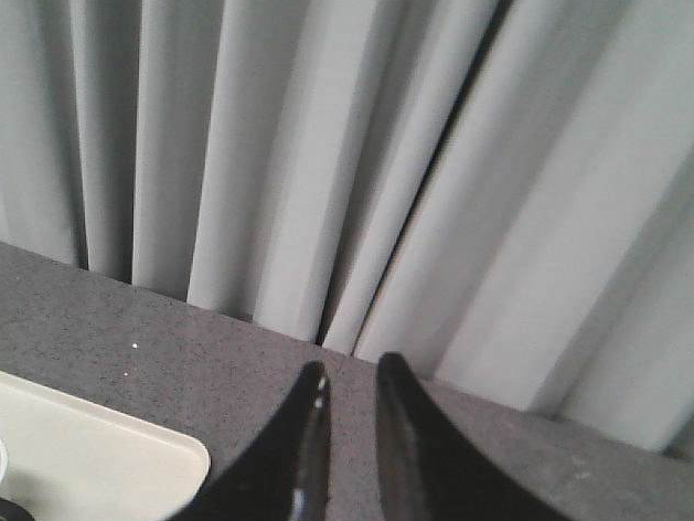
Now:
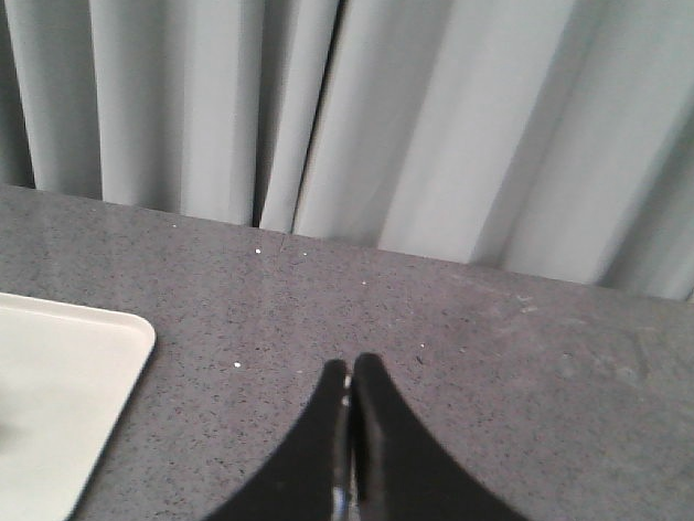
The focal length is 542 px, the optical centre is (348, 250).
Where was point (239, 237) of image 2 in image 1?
[302, 356]
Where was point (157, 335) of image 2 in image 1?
[211, 460]
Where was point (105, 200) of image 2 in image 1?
[188, 302]
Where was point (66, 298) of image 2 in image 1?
[139, 409]
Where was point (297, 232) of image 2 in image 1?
[357, 355]
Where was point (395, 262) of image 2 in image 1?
[449, 400]
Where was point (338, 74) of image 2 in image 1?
[412, 225]
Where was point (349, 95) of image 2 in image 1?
[420, 244]
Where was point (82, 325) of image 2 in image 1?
[148, 441]
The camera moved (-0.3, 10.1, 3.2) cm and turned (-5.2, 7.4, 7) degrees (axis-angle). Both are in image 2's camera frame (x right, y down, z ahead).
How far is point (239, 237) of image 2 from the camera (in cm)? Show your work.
Same point in image 1: (302, 356)
Lens distortion: small
Without the rotation = (302, 356) rotated by (5.2, -7.4, -7) degrees = (242, 316)
Parallax in y = 316 - 237 = 79 px
Pixels from centre = 316 - 250 = 66 px
Depth = (focal length · move down - pixels from centre · move ahead) / parallax = (542 · 10.1 - 66 · 3.2) / 79 = (5474.2 - 211.2) / 79 = 5263 / 79 = 66.6 cm
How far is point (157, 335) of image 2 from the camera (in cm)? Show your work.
Same point in image 1: (211, 460)
Lens distortion: small
Without the rotation = (211, 460) rotated by (5.2, -7.4, -7) degrees = (164, 431)
Parallax in y = 431 - 335 = 96 px
Pixels from centre = 431 - 250 = 181 px
Depth = (focal length · move down - pixels from centre · move ahead) / parallax = (542 · 10.1 - 181 · 3.2) / 96 = (5474.2 - 579.2) / 96 = 4895 / 96 = 51.0 cm
